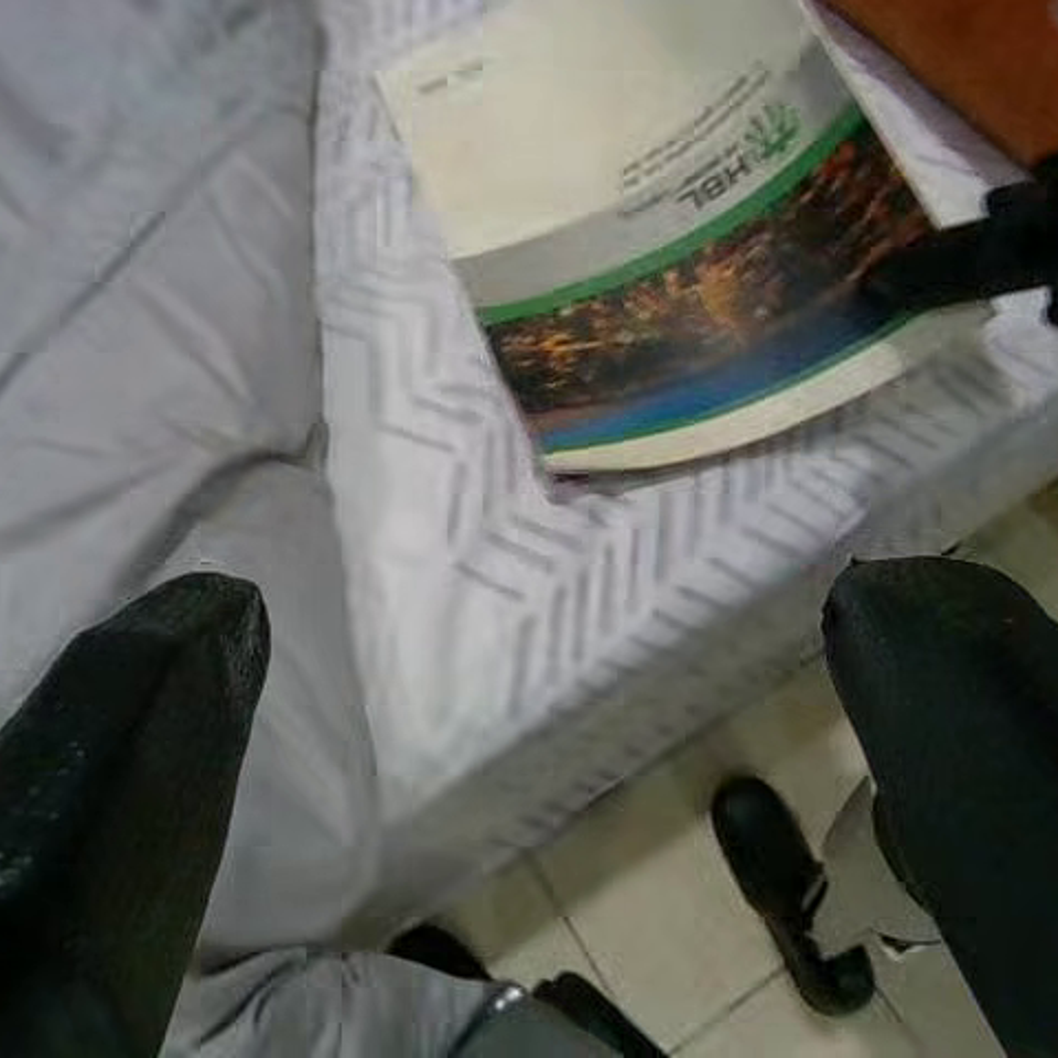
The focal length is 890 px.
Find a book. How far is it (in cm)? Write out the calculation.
Location: (662, 186)
Opposite edges: (471, 297), (865, 115)
Size in pixels = √((865 − 471)² + (297 − 115)²) = 434 px
Actual size ≈ 20.6 cm
Depth = focal length × actual size / size in pixels = 890 × 20.6 / 434 = 42.2 cm
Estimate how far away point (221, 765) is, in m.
0.088
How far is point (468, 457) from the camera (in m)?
0.372
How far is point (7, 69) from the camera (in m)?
0.432
